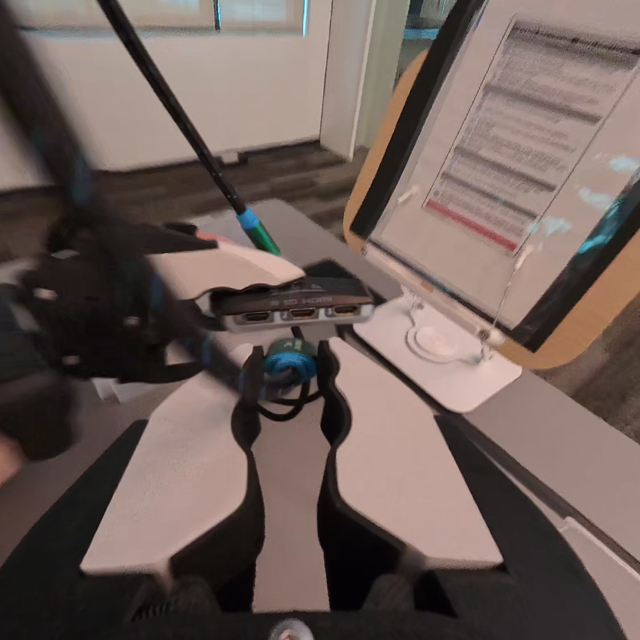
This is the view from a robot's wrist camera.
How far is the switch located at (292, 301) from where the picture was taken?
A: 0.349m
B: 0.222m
B

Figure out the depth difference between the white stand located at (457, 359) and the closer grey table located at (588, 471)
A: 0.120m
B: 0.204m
A

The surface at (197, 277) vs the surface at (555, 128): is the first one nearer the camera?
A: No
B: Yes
B

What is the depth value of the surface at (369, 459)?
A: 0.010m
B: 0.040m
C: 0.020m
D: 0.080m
D

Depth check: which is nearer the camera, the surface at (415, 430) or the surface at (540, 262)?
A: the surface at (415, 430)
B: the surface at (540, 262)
A

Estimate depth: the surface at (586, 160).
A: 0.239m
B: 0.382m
B

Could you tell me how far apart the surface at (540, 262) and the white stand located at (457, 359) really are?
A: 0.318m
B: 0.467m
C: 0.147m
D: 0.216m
D

